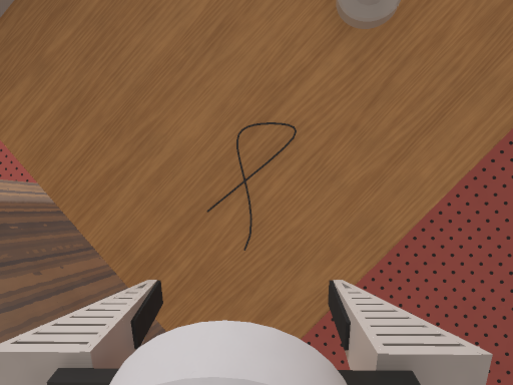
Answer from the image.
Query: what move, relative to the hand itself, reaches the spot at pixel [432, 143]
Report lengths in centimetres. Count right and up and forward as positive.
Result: [+24.4, +5.1, +27.9]
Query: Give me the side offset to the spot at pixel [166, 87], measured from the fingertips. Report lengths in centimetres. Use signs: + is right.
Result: -14.9
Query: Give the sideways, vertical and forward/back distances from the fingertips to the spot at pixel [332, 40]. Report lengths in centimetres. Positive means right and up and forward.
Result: [+11.2, +19.8, +34.7]
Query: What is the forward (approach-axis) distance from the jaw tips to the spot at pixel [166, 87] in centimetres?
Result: 36.6
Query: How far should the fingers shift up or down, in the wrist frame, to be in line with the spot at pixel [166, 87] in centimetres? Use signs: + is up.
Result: +13.4
